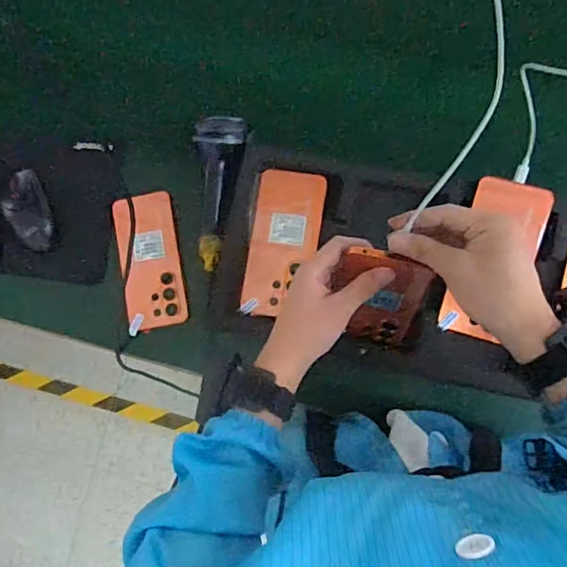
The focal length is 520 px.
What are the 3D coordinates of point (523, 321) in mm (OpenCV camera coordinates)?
(168, 26, 372)

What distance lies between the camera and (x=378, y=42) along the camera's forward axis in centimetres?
55.8

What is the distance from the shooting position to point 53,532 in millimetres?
1289

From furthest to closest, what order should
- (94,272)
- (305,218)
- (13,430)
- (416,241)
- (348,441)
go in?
(13,430), (94,272), (305,218), (348,441), (416,241)

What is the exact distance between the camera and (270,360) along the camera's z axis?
459 mm

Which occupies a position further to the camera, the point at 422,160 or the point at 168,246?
the point at 168,246

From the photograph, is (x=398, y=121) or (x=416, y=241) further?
(x=398, y=121)

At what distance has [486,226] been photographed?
1.277 ft

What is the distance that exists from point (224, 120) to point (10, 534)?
1.241 metres

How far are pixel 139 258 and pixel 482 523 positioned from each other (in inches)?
19.34

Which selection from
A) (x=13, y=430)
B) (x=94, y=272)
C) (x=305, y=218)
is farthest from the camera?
(x=13, y=430)

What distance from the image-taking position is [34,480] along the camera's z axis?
1318 millimetres

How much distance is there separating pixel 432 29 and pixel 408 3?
38mm

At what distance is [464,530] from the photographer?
29.4 centimetres

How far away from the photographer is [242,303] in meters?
0.598

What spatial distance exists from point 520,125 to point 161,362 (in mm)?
486

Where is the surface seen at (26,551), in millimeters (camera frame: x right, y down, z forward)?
(-638, 665, 1287)

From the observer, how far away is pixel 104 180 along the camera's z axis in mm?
669

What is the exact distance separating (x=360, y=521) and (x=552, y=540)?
0.329 ft

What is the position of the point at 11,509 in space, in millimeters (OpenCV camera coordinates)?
(-692, 571, 1314)

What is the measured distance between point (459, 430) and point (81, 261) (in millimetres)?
486

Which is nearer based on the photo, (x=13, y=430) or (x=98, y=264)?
(x=98, y=264)

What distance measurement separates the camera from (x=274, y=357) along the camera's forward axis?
0.459m
